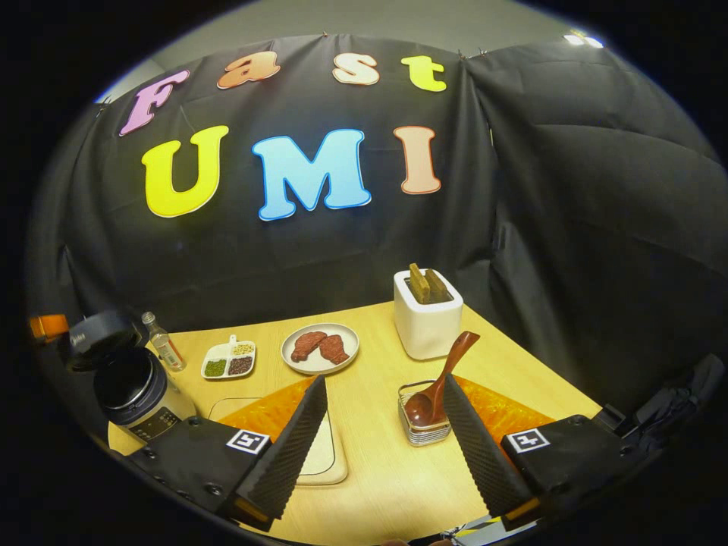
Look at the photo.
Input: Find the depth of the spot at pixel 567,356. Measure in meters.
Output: 0.625 m
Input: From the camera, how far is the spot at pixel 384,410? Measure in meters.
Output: 0.381 m
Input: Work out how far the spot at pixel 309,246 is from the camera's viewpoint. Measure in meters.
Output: 0.729 m
